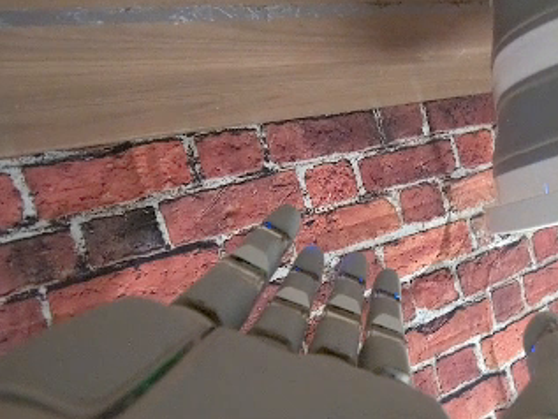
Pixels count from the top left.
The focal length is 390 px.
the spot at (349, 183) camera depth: 62.6 centimeters
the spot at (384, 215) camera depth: 63.1 centimeters
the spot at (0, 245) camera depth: 54.1 centimeters
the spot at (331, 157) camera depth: 62.4 centimeters
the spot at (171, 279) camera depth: 56.1 centimeters
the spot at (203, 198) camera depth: 57.8 centimeters
